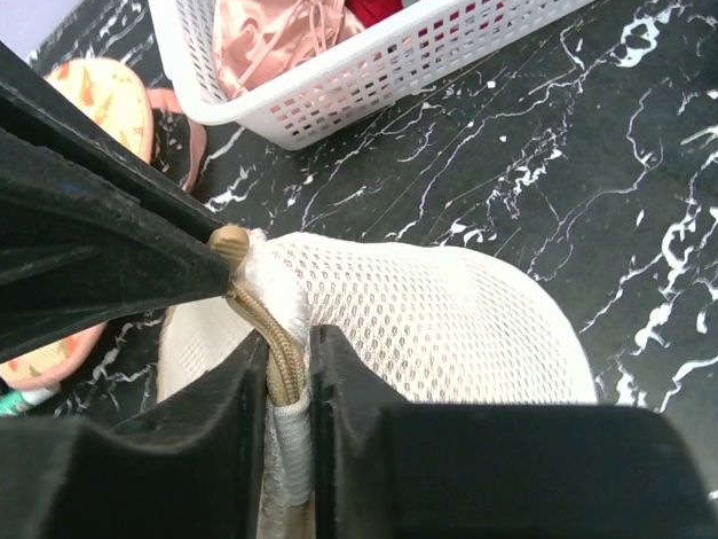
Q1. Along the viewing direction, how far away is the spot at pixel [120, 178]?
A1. about 10.3 cm

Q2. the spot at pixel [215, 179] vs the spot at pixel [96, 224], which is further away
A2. the spot at pixel [215, 179]

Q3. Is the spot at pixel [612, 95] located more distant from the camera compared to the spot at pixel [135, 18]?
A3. no

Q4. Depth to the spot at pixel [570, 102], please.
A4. about 35.3 cm

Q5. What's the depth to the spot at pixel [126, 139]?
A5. about 41.1 cm

